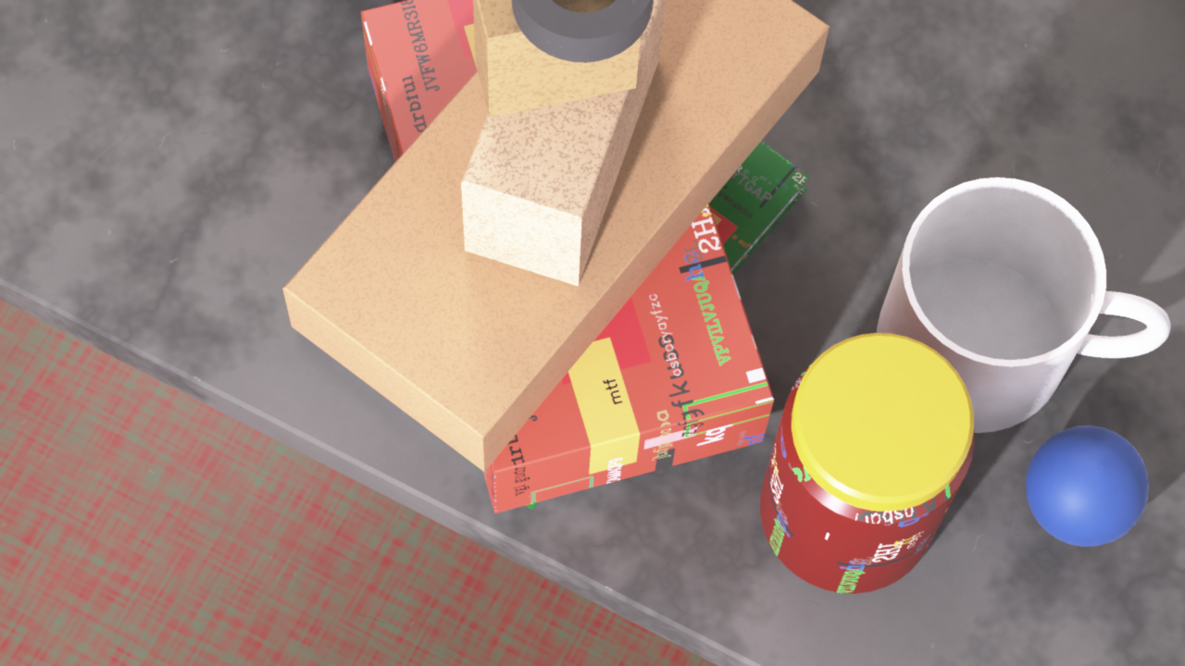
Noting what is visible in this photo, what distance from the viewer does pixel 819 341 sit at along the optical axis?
1.20m

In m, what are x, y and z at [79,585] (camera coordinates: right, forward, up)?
(-0.408, 2.042, -0.201)

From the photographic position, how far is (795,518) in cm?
109.0

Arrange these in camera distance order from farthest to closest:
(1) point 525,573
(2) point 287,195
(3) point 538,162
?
(1) point 525,573 > (2) point 287,195 > (3) point 538,162

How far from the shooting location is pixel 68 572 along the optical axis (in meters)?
2.05

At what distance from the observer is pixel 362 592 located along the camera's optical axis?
6.713 ft

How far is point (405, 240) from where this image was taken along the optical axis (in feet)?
3.54

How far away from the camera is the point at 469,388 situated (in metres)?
1.06

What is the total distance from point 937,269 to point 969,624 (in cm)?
17.1

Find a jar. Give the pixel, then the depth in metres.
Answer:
[866, 462], 1.035 metres

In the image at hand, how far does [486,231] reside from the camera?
105.2 centimetres

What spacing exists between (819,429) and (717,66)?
0.577 feet

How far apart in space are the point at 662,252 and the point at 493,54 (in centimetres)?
17.8

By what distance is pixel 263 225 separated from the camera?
1.21 m

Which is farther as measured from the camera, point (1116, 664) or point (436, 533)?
point (436, 533)

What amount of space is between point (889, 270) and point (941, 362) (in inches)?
6.48

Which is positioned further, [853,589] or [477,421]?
[853,589]

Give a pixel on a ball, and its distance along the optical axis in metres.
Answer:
(1087,486), 1.120 metres

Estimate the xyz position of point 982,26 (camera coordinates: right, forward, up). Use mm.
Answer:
(191, 1259, 150)
